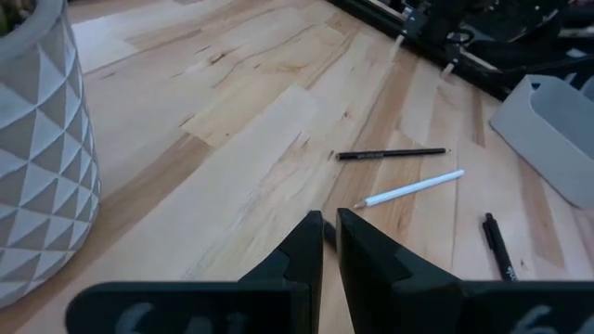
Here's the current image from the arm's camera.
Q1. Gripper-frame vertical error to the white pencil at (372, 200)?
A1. The gripper's vertical error to the white pencil at (372, 200), expressed in its own frame, is 2.4 inches down.

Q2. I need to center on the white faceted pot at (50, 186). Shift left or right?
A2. That's left.

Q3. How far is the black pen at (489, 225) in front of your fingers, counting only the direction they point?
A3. I'd say 6.6 inches.

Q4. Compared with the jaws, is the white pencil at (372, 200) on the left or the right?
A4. Right, I think.

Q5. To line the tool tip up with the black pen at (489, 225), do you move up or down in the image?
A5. It has to go down to point at the black pen at (489, 225).

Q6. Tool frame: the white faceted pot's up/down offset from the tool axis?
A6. Offset is 0.4 inches up.

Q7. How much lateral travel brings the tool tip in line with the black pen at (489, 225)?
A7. That's 7.1 inches right.

